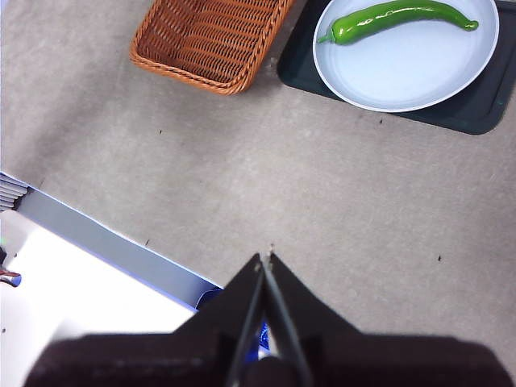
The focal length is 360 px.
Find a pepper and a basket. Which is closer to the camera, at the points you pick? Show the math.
Pepper: at (395, 18), depth ≈ 42.4 cm
Basket: at (205, 36), depth ≈ 51.8 cm
Comparison: 42.4 < 51.8
Answer: pepper
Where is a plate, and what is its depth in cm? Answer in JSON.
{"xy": [407, 72], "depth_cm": 42.2}
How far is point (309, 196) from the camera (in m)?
0.42
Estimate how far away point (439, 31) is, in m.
0.42
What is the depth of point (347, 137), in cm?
43.1
